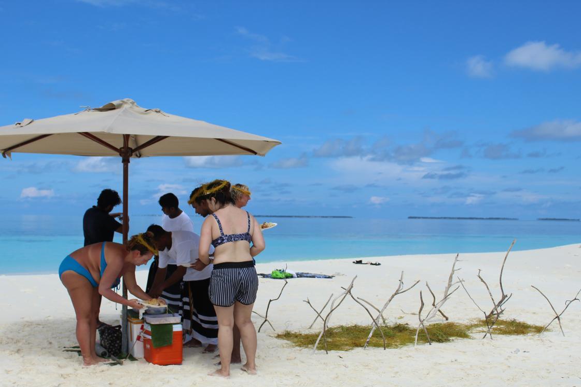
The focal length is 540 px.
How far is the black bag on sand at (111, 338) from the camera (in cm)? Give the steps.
Edges: (109, 325), (109, 356)
Real size ≈ 29.3 cm
Size in the image = 356 - 325 = 31 px
Distance from the camera = focal length · real size / size in the image = 540 · 29.3 / 31 = 510.4 cm
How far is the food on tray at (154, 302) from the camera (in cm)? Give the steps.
Edges: (143, 302), (165, 302)
Real size ≈ 18.7 cm
Size in the image = 165 - 143 = 22 px
Distance from the camera = focal length · real size / size in the image = 540 · 18.7 / 22 = 459.0 cm
